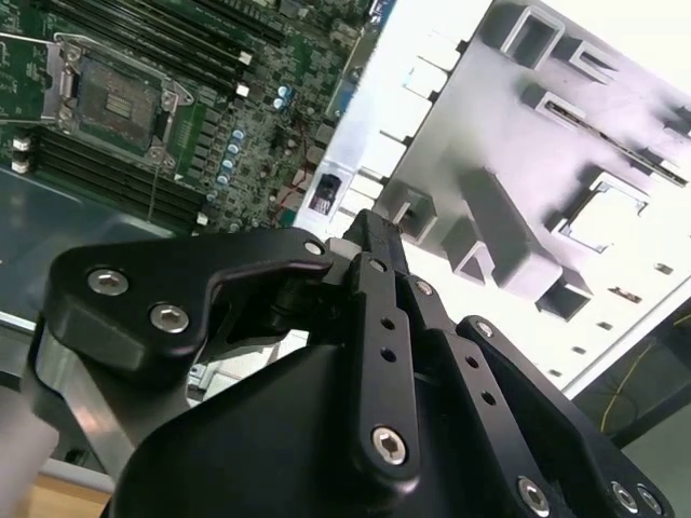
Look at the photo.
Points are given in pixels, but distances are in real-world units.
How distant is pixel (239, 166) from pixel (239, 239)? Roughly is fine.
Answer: 266mm
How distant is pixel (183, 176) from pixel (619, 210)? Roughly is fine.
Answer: 367mm
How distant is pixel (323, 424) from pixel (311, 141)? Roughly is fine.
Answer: 287mm
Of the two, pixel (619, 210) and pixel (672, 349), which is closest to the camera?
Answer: pixel (619, 210)
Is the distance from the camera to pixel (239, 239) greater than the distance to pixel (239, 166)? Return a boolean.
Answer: false
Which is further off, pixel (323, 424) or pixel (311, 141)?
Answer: pixel (311, 141)
